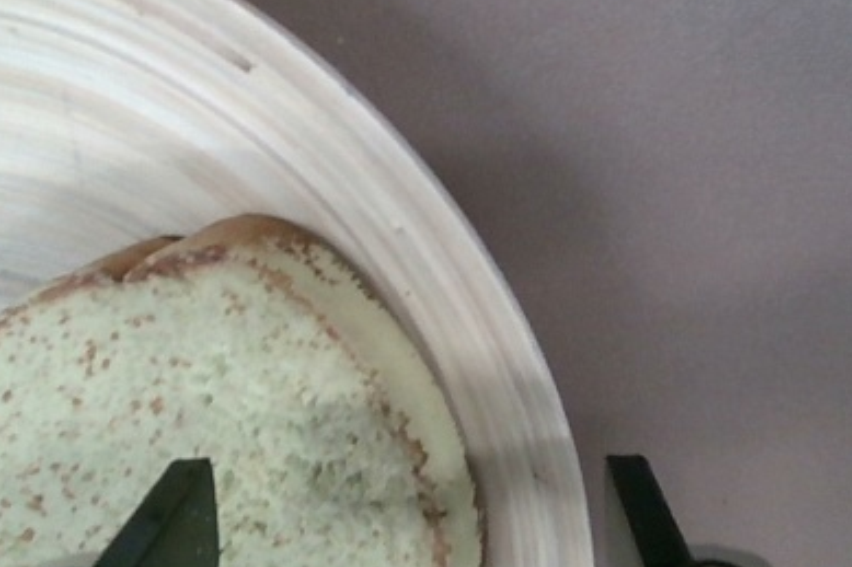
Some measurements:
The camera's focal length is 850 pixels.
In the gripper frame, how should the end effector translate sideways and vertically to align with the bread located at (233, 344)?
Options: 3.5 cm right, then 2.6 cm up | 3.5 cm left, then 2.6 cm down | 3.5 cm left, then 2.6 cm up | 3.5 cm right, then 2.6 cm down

3.5 cm left, then 2.6 cm up

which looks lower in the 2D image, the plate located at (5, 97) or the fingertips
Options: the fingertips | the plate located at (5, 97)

the fingertips

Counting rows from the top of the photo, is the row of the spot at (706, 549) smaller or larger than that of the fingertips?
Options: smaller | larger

larger

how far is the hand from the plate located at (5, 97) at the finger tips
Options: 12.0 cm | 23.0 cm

12.0 cm

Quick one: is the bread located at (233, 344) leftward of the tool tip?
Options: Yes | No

Yes

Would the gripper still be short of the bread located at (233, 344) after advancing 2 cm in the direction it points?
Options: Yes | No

No

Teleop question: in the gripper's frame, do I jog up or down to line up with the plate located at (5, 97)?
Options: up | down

up

